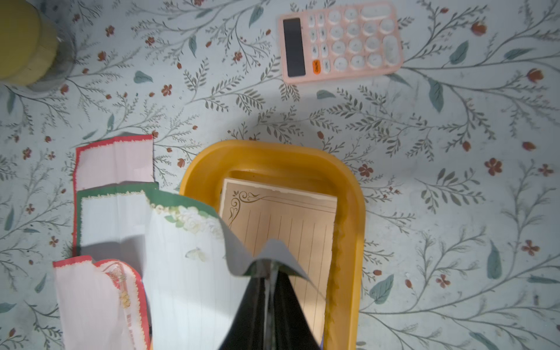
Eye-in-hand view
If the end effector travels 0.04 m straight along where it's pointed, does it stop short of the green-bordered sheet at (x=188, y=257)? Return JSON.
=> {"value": false}
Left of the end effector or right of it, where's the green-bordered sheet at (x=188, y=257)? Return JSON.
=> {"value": "left"}
